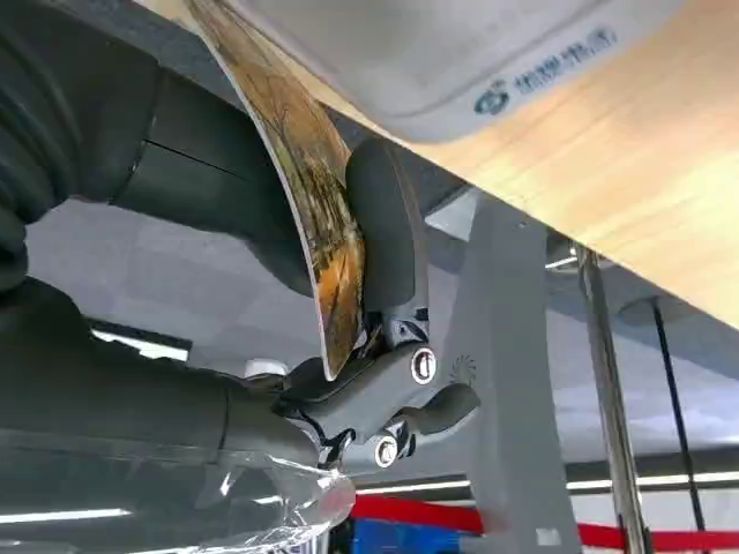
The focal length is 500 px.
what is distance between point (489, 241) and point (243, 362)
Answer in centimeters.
179.8 cm
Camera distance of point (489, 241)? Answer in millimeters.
1268 mm
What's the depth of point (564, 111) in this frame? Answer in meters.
0.166 m
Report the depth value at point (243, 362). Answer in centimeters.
267.3 cm
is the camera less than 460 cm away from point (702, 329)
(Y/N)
Y
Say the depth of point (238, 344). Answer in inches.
96.7 in
